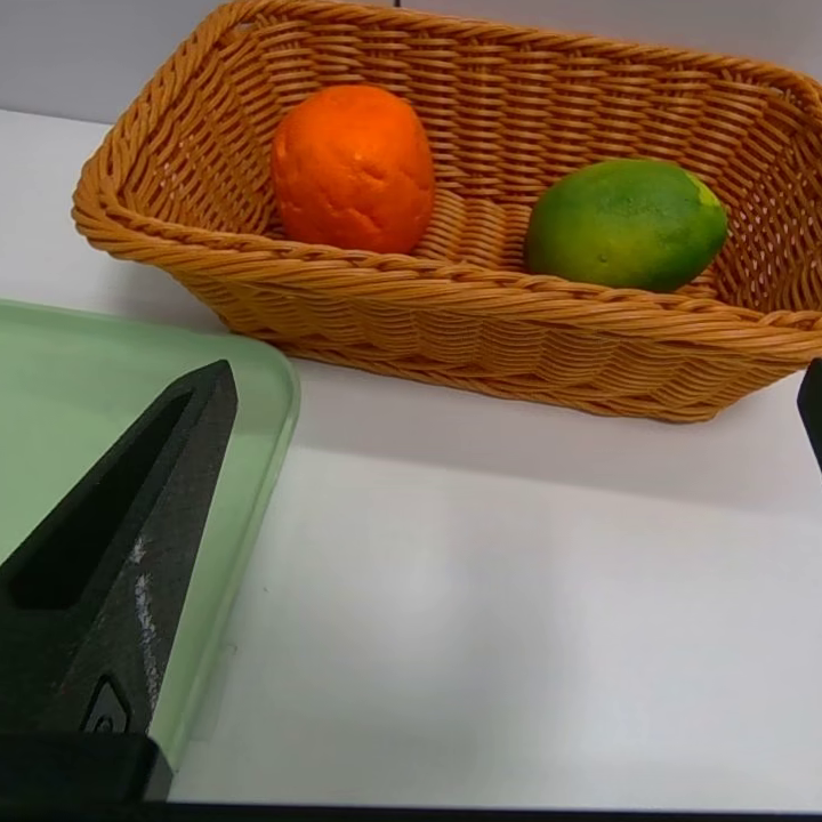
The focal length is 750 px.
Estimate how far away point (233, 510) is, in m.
0.285
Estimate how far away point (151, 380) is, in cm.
32.6
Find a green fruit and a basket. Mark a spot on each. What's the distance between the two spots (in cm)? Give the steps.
Green fruit: pixel (630, 224), depth ≈ 30.5 cm
Basket: pixel (539, 101), depth ≈ 37.4 cm
Difference across the image ≈ 8.6 cm
Depth difference = 37.4 - 30.5 = 6.9 cm
Distance = √(difference across the image² + depth difference²) = √(8.6² + 6.9²) = 11.0 cm
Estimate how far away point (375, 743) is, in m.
0.237
